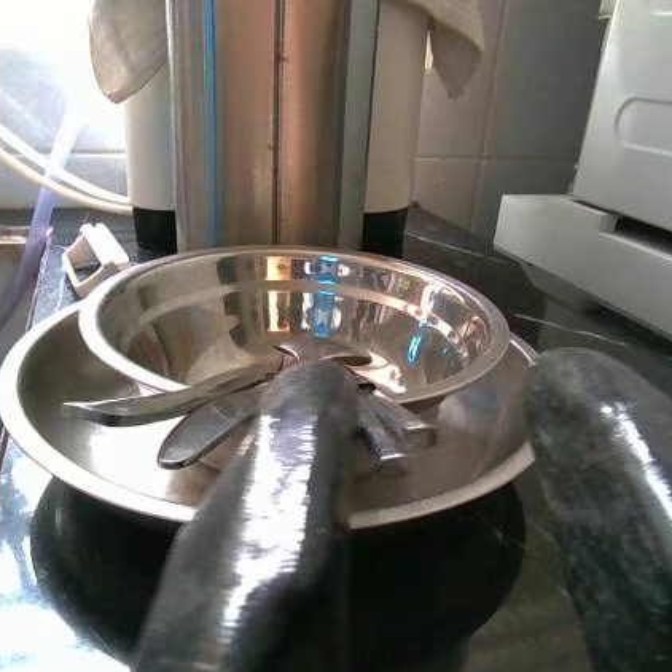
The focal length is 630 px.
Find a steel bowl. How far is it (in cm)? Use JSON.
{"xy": [179, 319], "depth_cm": 23.7}
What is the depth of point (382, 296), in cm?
25.2
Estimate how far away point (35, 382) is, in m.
0.202
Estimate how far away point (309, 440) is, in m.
0.070
